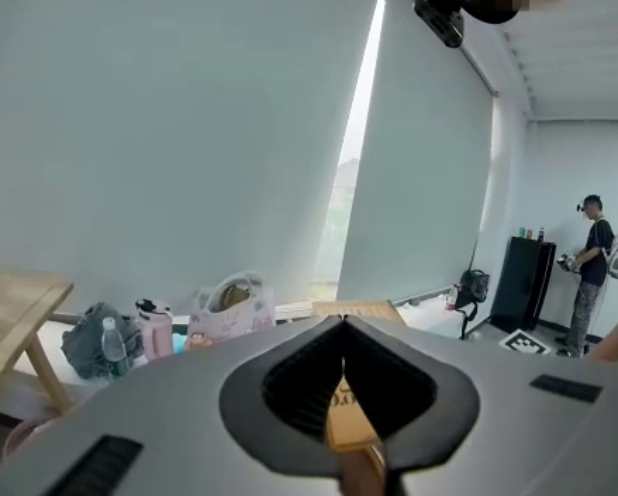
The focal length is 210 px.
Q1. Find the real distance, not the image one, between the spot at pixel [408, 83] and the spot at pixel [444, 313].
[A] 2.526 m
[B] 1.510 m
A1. B

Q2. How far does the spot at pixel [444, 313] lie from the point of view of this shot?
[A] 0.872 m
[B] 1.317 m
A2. B

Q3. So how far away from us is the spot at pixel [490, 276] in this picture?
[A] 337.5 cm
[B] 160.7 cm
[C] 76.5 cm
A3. B

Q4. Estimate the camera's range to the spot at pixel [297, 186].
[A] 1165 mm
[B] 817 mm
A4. B

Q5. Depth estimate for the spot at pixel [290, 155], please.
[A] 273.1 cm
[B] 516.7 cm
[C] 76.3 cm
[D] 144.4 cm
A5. C

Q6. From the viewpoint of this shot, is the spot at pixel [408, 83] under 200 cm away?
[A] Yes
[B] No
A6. A

